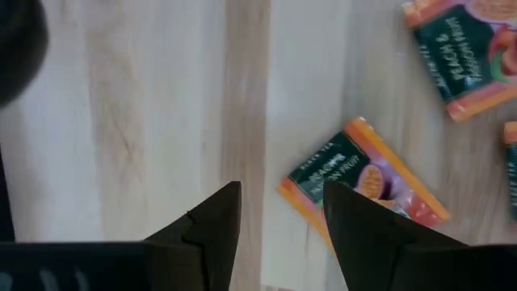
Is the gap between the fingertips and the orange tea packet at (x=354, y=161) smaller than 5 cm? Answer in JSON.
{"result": false}
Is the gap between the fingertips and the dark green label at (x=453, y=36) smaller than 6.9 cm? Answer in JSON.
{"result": false}
